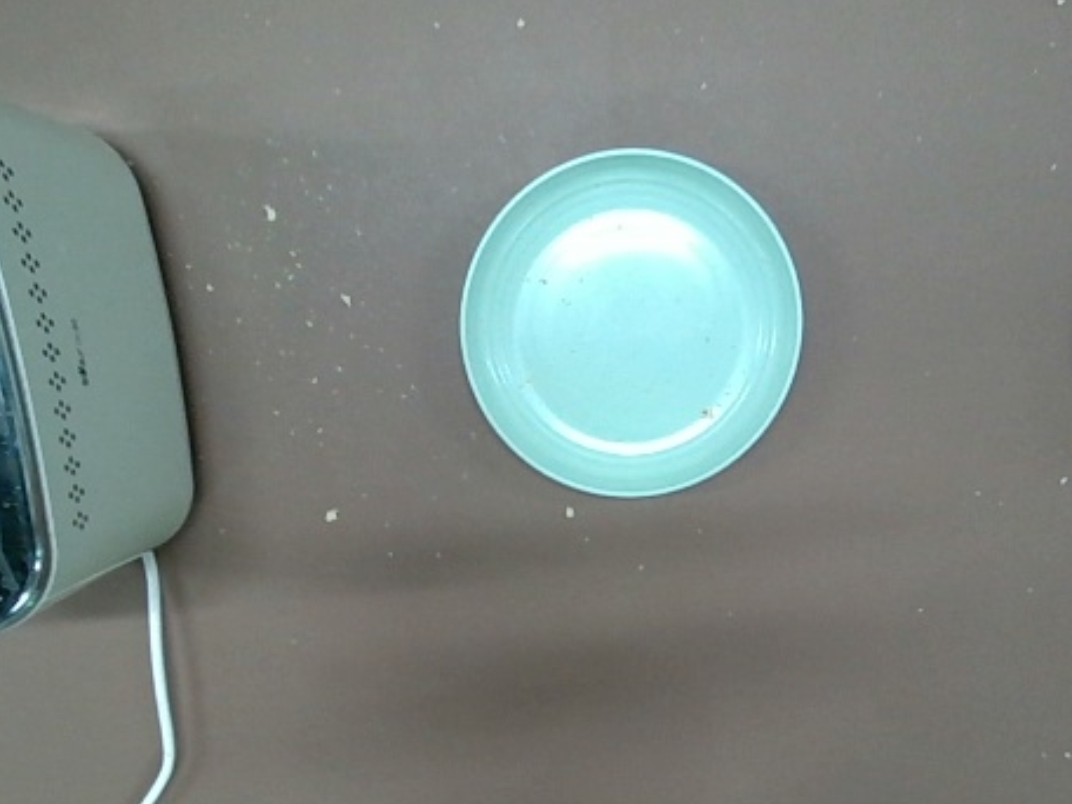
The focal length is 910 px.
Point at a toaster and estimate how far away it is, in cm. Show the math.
Position in the image: (10, 215)
Edge pixels: (5, 106), (5, 626)
Size in pixels = 626 − 106 = 520 px
Actual size ≈ 23.8 cm
Distance = focal length × actual size ÷ size in pixels = 910 × 23.8 ÷ 520 = 41.6 cm
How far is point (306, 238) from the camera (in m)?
0.540
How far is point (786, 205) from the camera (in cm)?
53.5
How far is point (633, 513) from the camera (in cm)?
57.8
